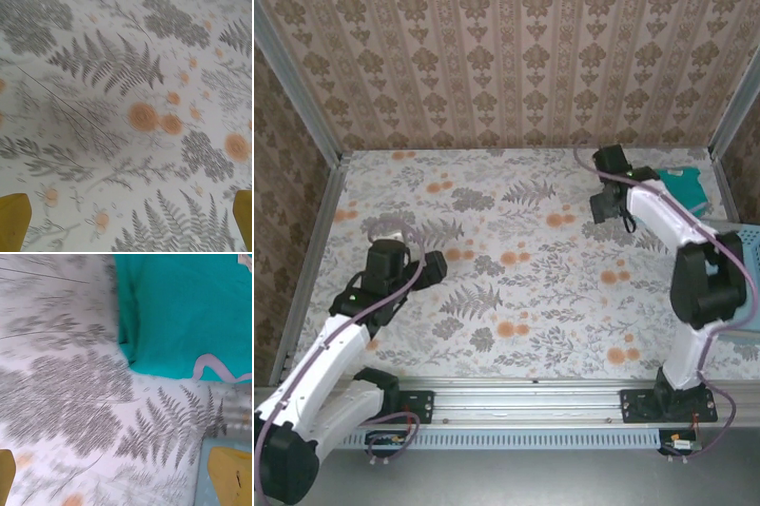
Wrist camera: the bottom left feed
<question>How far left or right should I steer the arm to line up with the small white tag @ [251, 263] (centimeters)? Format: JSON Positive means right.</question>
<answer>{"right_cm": 16}</answer>
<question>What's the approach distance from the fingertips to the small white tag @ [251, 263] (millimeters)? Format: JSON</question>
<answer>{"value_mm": 187}</answer>
